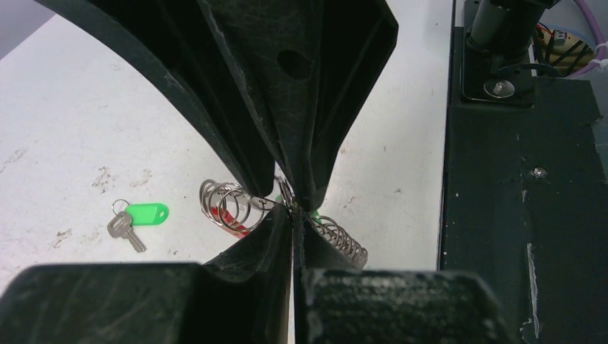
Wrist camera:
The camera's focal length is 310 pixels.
Does the point at x=138, y=97 appear closer to the camera than the point at x=201, y=251 in this picture?
No
Give the depth of the point at x=366, y=26 relative to the camera. In millimetres, please. Number only.
93
From where this photo was taken, how far away is the point at x=113, y=64 in millimetres? Number only.
464
If I'm looking through this camera, how far away is the point at x=26, y=259 in millimetres? Number only.
297
Is it the case that the point at x=275, y=72 lies farther from the camera than the point at x=551, y=77?
No
What's the 3D distance the point at x=366, y=26 to the point at x=551, y=77 in millimetres? Number only.
360
how far the point at x=138, y=97 from the point at x=201, y=251
In millimetres, please. Number only.
254
